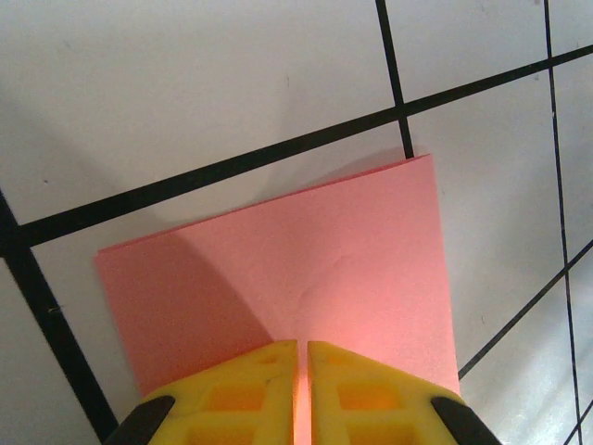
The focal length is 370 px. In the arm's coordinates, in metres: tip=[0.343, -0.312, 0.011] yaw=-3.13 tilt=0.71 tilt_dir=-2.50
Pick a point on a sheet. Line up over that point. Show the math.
Sheet: pixel (324, 250)
Spot straight below the gripper: (296, 355)
Error right in the image ~ 0.008 m
Error up in the image ~ 0.027 m
Image right, in the arm's axes = (cos(yaw), sin(yaw)) = (cos(-3.13), sin(-3.13)) = (-1.000, -0.012)
Image up, in the arm's axes = (-sin(yaw), cos(yaw)) = (0.012, -1.000)
Move = error right * image right + error up * image up = 0.008 * (-1.000, -0.012) + 0.027 * (0.012, -1.000) = (-0.008, -0.027) m
Target = tip + move = (0.343, -0.312) + (-0.008, -0.027) = (0.335, -0.339) m
Distance to move = sqrt((-0.008)**2 + (-0.027)**2) = 0.028 m
Lined up to begin with (within 0.02 m)? 0.028 >= 0.02, so no
